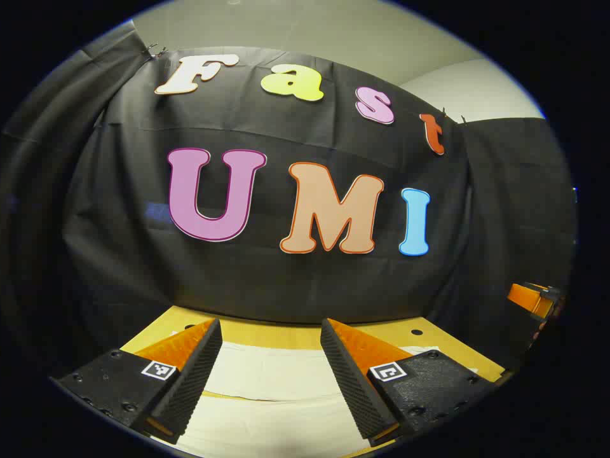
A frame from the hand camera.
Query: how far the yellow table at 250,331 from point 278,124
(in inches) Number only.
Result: 31.3
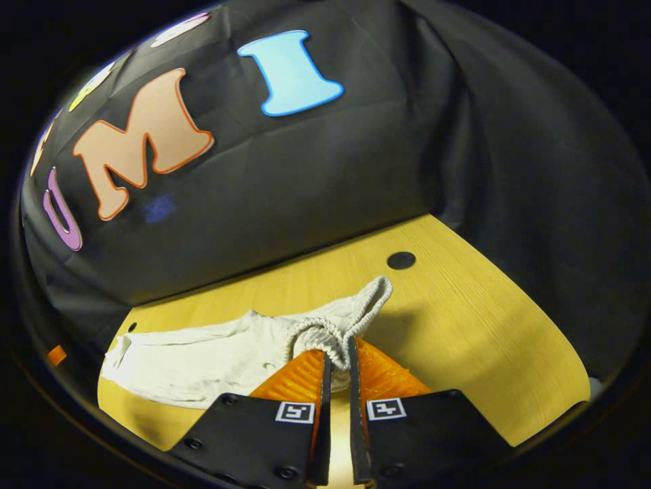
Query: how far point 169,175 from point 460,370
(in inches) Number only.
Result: 24.3
